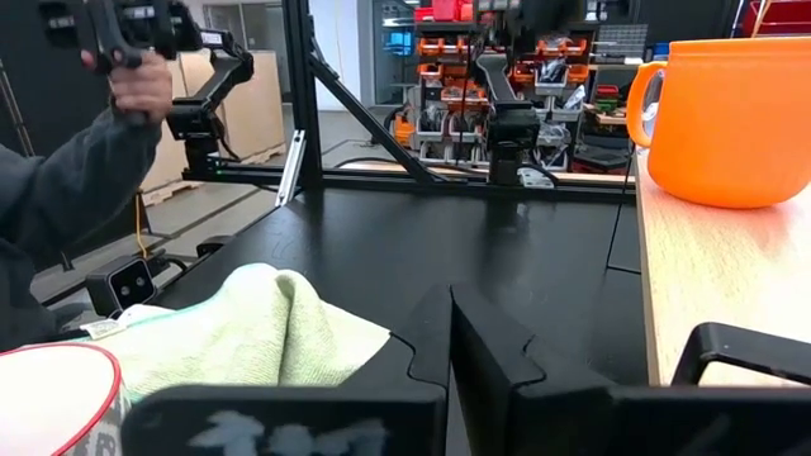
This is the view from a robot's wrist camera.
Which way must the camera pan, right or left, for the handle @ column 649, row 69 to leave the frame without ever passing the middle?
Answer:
left
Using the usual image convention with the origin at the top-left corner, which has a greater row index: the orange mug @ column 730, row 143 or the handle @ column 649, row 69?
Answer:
the orange mug
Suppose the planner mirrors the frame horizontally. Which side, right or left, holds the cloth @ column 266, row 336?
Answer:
right
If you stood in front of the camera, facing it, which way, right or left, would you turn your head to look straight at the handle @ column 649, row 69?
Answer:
left
